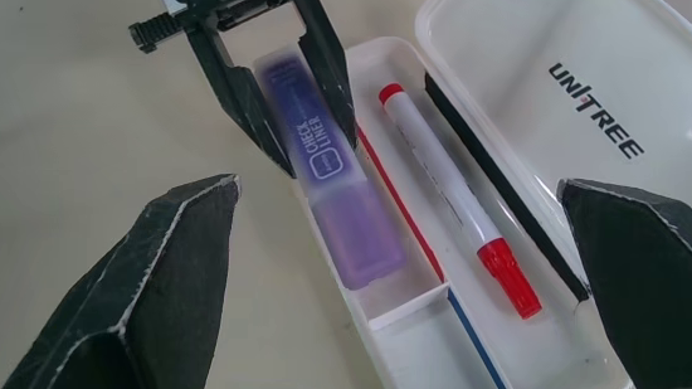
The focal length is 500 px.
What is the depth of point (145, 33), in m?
0.19
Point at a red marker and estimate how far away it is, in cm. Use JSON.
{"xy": [482, 232], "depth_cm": 21.1}
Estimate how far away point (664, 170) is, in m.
0.18
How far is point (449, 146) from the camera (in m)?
0.24
